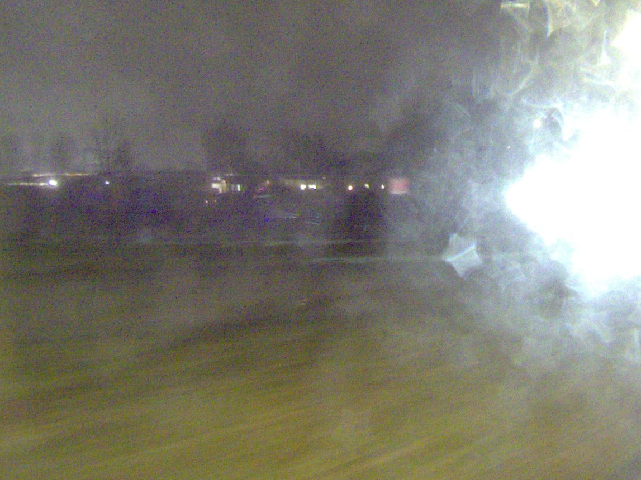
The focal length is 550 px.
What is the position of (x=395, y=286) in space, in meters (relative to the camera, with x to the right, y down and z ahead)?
(1.15, 0.67, 8.34)

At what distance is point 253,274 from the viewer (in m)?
9.25

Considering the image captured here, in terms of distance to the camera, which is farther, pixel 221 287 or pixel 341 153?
pixel 341 153

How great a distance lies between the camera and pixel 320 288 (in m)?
8.19

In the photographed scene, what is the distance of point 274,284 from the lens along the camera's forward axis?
8454 mm

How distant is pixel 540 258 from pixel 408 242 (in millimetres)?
5064

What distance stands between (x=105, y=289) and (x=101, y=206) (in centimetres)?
906

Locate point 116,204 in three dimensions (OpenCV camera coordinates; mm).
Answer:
(-5460, -975, 16044)

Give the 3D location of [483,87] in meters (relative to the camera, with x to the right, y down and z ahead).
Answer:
(7.22, -6.48, 23.54)

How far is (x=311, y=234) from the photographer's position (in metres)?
16.6

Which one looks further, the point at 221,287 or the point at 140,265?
the point at 140,265

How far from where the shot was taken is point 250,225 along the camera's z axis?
16.0 metres

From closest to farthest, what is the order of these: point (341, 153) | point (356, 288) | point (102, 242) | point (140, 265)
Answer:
1. point (356, 288)
2. point (140, 265)
3. point (102, 242)
4. point (341, 153)

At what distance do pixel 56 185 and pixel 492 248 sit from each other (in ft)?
43.9

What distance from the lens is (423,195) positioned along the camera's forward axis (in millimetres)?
17105

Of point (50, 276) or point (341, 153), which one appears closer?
point (50, 276)

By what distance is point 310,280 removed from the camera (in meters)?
8.88

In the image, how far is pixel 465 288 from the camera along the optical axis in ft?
26.9

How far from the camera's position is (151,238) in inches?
618

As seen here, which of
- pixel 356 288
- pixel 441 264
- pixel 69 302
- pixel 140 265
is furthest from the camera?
pixel 441 264

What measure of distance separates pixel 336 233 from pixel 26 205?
951 cm

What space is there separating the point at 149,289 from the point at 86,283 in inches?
42.7

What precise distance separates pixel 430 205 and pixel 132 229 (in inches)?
343
